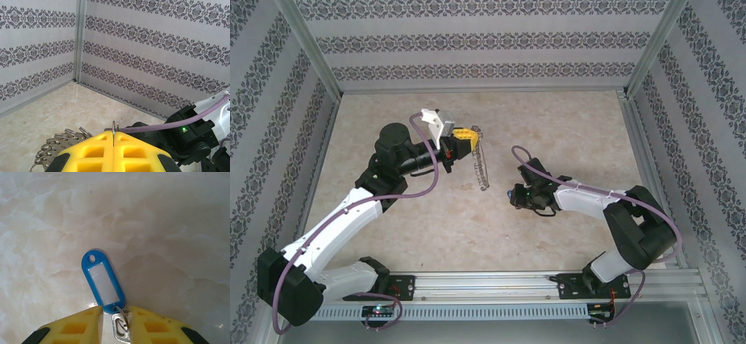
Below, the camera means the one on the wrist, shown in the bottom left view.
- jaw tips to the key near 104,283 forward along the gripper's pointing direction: 18 mm.
